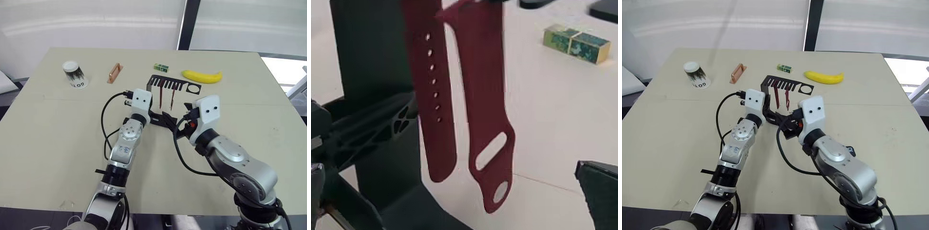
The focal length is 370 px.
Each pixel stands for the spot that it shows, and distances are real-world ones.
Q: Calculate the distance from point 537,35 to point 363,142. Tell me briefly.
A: Going straight from point 537,35 to point 363,142 covers 367 mm.
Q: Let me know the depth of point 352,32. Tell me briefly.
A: The depth at point 352,32 is 161 mm.
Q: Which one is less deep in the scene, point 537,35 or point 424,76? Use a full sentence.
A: Weighing point 537,35 against point 424,76 for camera distance, the nearer is point 424,76.
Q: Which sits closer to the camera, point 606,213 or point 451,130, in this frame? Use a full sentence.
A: Comparing how far point 606,213 and point 451,130 are from the camera, the nearer is point 606,213.
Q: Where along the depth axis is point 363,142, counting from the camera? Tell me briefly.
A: Point 363,142 has a depth from the camera of 174 mm.
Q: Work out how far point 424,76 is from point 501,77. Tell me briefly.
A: The distance from point 424,76 to point 501,77 is 28 mm.
